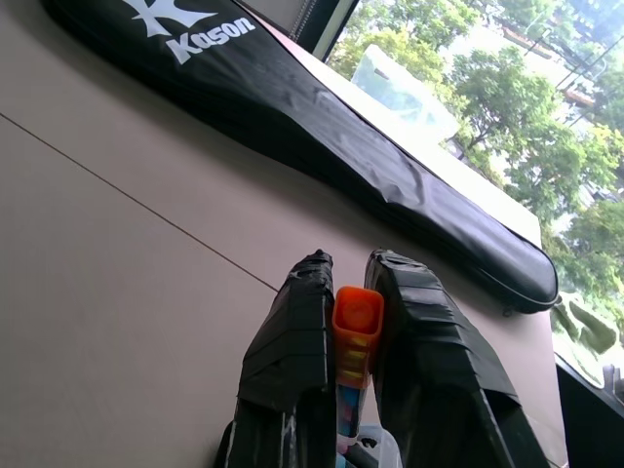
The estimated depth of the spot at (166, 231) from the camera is 23.1 cm.
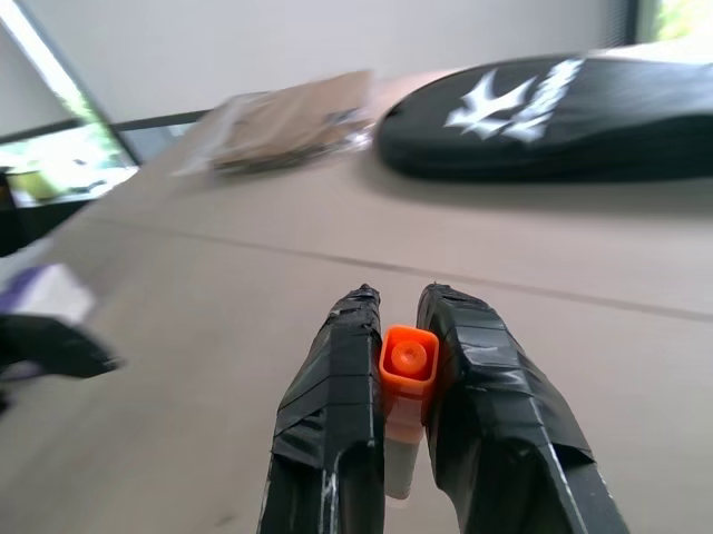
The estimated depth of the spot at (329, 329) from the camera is 7.9 cm.
